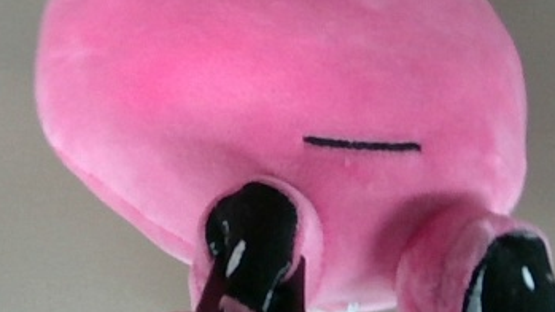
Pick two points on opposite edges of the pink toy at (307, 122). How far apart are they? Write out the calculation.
Actual size ≈ 15.5 cm
Edges: (41, 45), (520, 185)
Size in pixels = √((520 − 41)² + (185 − 45)²) = 499 px
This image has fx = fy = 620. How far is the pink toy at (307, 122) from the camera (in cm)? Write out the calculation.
Distance from the camera = focal length × actual size ÷ size in pixels = 620 × 15.5 ÷ 499 = 19.3 cm
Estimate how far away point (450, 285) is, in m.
0.147
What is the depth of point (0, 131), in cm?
37.7
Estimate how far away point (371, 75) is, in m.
0.177
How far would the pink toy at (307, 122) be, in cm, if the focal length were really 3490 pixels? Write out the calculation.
Distance from the camera = focal length × actual size ÷ size in pixels = 3490 × 15.5 ÷ 499 = 108.4 cm
